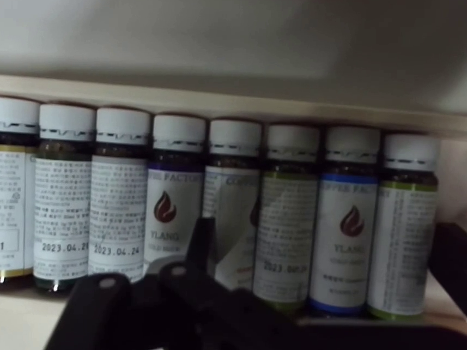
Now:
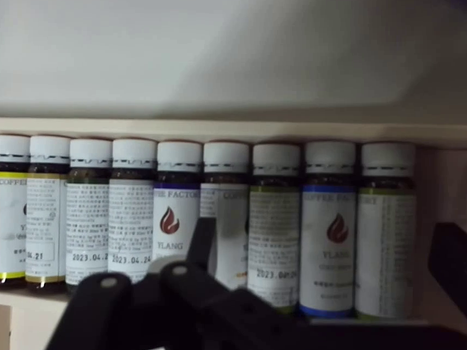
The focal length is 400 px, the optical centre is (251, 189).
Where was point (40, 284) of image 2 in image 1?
[0, 278]
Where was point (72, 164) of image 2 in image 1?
[42, 135]
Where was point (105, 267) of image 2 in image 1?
[85, 259]
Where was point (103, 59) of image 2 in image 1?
[74, 8]
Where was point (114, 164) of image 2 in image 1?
[98, 138]
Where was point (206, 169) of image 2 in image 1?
[211, 150]
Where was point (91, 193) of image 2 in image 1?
[66, 171]
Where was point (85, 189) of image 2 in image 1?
[59, 166]
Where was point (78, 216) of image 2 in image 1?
[49, 198]
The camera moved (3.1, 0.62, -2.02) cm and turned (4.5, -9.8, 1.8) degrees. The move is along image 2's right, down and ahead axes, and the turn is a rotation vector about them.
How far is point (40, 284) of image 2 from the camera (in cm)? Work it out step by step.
Same point in image 1: (0, 278)
Lens distortion: small
Corrected for the turn = (0, 278) rotated by (-4.5, 9.8, -1.8) degrees = (86, 309)
Disparity in x = 86 - 40 = 46 px
Pixels from centre = 86 - 251 = -165 px
Depth = (focal length * move right - pixels from centre * move ahead) / disparity = (400 * 3.1 - (-165) * (-2.02)) / 46 = (1240 - 333.3) / 46 = 906.7 / 46 = 19.7 cm
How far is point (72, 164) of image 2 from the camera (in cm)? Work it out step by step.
Same point in image 1: (42, 135)
Lens distortion: small
Corrected for the turn = (42, 135) rotated by (-4.5, 9.8, -1.8) degrees = (123, 174)
Disparity in x = 123 - 72 = 51 px
Pixels from centre = 123 - 251 = -128 px
Depth = (focal length * move right - pixels from centre * move ahead) / disparity = (400 * 3.1 - (-128) * (-2.02)) / 51 = (1240 - 258.56) / 51 = 981.44 / 51 = 19.2 cm
